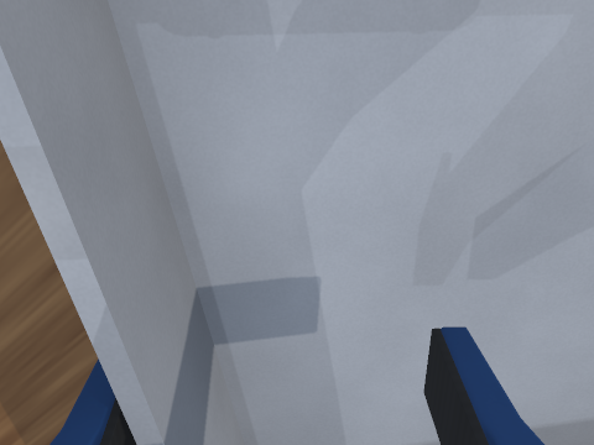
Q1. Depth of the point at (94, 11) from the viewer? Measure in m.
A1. 0.107 metres

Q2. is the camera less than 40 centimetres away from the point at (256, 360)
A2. Yes

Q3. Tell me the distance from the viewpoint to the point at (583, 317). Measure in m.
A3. 0.163 metres

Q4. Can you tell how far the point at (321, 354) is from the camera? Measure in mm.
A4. 166 millimetres

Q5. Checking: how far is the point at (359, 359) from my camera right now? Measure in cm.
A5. 16.7 centimetres

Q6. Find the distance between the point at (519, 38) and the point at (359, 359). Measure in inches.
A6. 3.8 inches

